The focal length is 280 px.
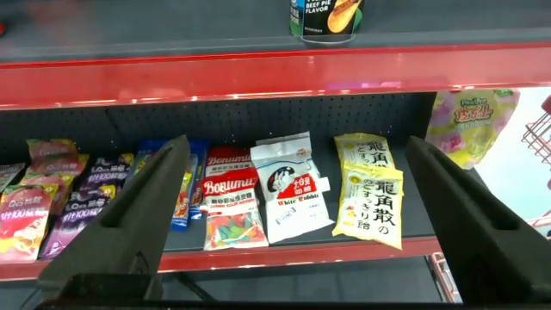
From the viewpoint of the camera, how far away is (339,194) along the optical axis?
641 millimetres

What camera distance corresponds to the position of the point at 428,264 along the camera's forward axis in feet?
3.046

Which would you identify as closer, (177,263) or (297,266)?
(177,263)

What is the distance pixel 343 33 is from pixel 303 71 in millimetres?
47

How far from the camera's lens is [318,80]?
10.22 inches

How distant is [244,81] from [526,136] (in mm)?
681

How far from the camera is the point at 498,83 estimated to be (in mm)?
271

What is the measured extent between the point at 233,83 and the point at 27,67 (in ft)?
0.597

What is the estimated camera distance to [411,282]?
89.5 cm

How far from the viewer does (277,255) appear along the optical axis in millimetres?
575

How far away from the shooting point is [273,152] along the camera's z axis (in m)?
0.656

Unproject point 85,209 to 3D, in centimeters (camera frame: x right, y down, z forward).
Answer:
(-41.8, 11.8, 62.0)

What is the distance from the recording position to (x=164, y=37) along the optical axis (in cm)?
27.2

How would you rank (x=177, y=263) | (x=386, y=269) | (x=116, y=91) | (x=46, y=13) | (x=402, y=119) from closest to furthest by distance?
(x=116, y=91) < (x=46, y=13) < (x=177, y=263) < (x=402, y=119) < (x=386, y=269)

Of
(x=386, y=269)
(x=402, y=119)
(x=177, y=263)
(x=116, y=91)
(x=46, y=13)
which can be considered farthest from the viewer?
(x=386, y=269)

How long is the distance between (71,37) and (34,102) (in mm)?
75

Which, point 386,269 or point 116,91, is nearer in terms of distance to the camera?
point 116,91

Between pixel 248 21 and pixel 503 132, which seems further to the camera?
pixel 503 132

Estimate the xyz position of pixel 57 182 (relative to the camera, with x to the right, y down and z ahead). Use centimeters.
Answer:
(-50.1, 6.2, 64.7)

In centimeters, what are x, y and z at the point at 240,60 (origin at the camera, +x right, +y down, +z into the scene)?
(-3.1, -8.4, 25.0)

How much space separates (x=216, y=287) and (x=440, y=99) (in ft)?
2.689

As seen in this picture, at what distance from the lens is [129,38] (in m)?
0.275

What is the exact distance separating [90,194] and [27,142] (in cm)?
26.1
